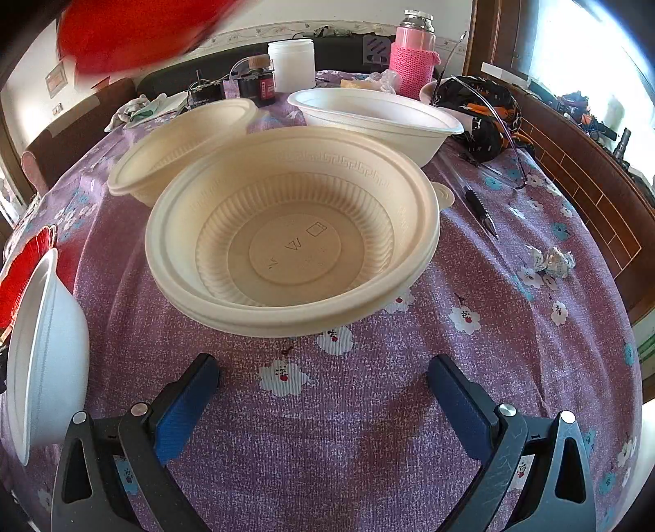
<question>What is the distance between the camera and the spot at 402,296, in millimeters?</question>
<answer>133 mm.</answer>
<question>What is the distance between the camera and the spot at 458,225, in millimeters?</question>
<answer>157 mm.</answer>
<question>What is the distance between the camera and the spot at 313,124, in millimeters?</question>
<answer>154 mm.</answer>
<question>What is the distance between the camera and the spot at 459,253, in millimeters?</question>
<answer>145 mm.</answer>
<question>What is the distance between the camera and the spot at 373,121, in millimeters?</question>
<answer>126 mm.</answer>
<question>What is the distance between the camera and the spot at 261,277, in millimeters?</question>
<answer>140 mm.</answer>
